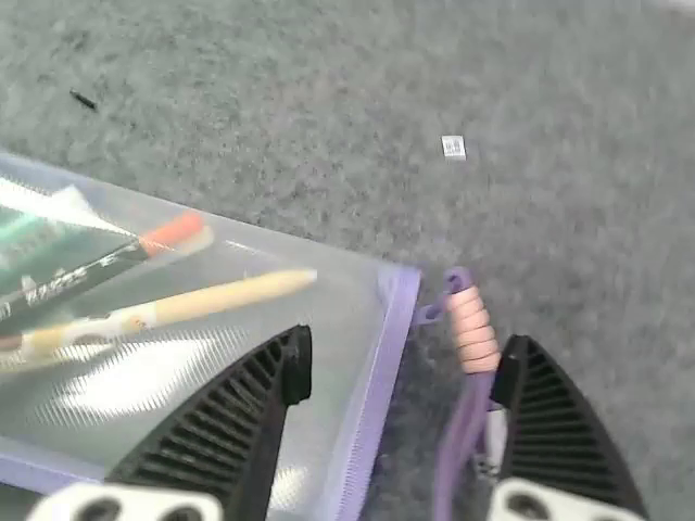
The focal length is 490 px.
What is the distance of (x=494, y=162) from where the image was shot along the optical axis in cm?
27.7

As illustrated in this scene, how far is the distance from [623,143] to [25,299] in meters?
0.327

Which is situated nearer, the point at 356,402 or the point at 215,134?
the point at 356,402

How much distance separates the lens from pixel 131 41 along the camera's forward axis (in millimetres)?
271

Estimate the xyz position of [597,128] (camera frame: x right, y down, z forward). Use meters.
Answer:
(0.144, -0.080, 0.296)

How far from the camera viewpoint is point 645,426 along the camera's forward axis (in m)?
0.232

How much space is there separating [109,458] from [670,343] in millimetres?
267

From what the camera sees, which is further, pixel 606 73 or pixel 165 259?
pixel 606 73

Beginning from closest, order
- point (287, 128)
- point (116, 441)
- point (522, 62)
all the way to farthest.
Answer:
1. point (116, 441)
2. point (287, 128)
3. point (522, 62)

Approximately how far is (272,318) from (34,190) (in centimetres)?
12.9

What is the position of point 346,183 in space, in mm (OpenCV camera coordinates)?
(-6, -41, 258)

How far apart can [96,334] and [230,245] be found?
69mm

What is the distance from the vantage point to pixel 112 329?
0.706 feet

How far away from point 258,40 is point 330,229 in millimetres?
125

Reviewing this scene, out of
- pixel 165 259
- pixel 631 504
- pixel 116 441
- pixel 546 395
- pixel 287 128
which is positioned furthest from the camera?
pixel 287 128

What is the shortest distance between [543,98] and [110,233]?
0.254m

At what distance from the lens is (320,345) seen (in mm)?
225

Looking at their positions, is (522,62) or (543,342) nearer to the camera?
(543,342)

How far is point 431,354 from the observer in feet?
0.758

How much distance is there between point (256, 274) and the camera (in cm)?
23.3

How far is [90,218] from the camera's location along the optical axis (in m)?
0.232

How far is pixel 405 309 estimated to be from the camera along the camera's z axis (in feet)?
0.747

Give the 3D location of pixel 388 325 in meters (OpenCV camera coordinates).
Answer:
(0.014, 0.029, 0.224)
